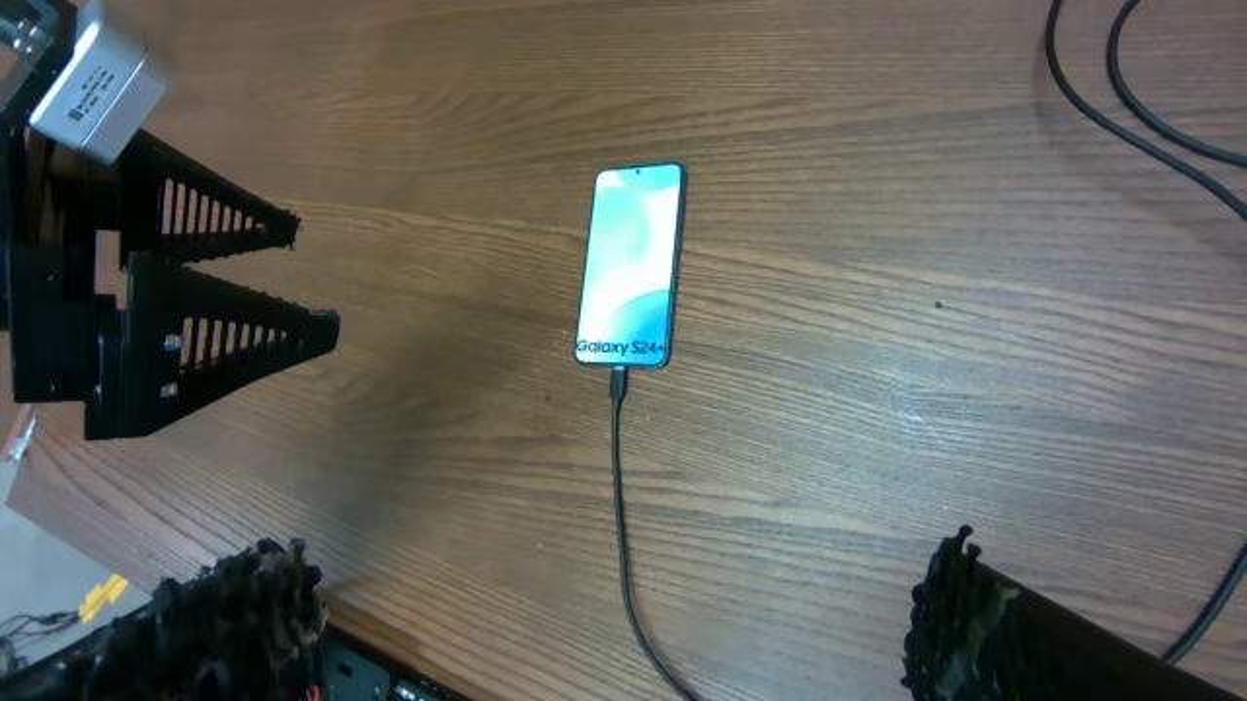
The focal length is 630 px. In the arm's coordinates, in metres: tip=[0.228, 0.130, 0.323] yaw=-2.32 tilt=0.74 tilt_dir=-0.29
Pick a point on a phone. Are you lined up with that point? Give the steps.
Phone: at (638, 193)
Where the gripper would land if it went straight down: (821, 508)
Error right in the image: about -0.121 m
Error up in the image: about 0.236 m
Image right, in the arm's axes = (cos(yaw), sin(yaw)) = (cos(-2.32), sin(-2.32)) = (-0.681, -0.732)
Image up, in the arm's axes = (-sin(yaw), cos(yaw)) = (0.732, -0.681)
Move = error right * image right + error up * image up = -0.121 * (-0.681, -0.732) + 0.236 * (0.732, -0.681) = (0.255, -0.072) m
Goal = tip + move = (0.228, 0.130) + (0.255, -0.072) = (0.483, 0.058) m
Length of the move = sqrt(0.255^2 + (-0.072)^2) = 0.265 m
Lined up (within 0.02 m)? 0.265 >= 0.02, so no
